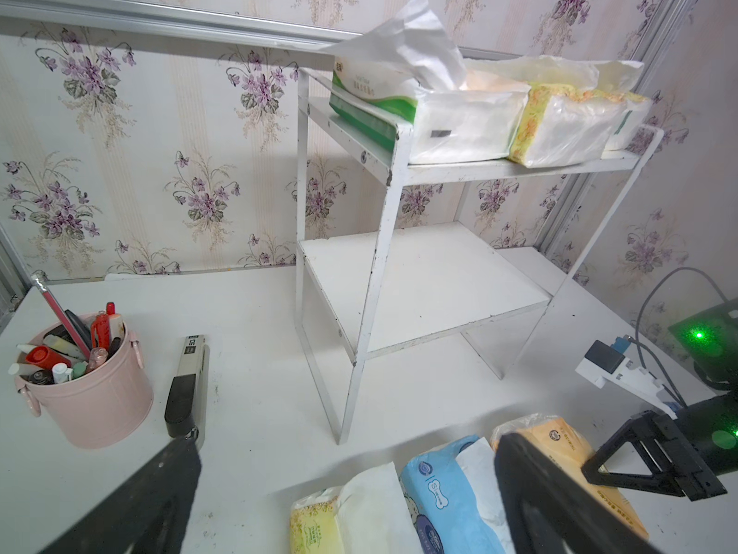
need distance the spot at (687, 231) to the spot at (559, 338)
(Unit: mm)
approx 339 mm
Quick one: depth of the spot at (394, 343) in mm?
About 317 mm from the camera.
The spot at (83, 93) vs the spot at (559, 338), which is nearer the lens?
The spot at (83, 93) sits closer.
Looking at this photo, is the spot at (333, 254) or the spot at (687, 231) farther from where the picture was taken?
The spot at (687, 231) is more distant.
